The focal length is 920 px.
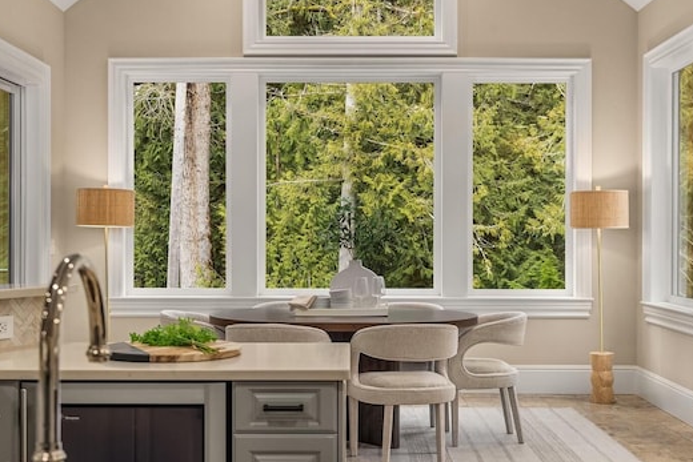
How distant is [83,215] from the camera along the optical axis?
21.1ft

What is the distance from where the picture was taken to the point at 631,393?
6907 millimetres

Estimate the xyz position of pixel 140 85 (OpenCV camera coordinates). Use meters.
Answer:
(-1.59, -1.12, 7.09)

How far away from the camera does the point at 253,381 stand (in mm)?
2697

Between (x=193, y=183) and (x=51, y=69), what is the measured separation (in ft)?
4.35

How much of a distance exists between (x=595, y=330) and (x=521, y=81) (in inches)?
78.0

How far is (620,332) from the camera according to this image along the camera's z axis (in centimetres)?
695

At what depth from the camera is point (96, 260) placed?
6.95 meters

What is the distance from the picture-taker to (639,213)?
22.6 feet

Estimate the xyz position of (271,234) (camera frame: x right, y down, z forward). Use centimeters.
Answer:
(-59, 3, 712)

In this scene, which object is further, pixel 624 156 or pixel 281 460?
pixel 624 156

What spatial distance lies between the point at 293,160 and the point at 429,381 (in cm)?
288

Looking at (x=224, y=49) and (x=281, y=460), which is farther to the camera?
(x=224, y=49)

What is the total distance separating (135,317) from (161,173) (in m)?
1.13

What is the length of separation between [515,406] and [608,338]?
6.67 feet

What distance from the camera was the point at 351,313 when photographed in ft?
16.9

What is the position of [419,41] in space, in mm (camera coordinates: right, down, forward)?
(548, -1429, 6914)

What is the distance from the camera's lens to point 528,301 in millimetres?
6910

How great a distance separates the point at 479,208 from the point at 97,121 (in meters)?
2.98

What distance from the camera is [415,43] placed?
691 centimetres
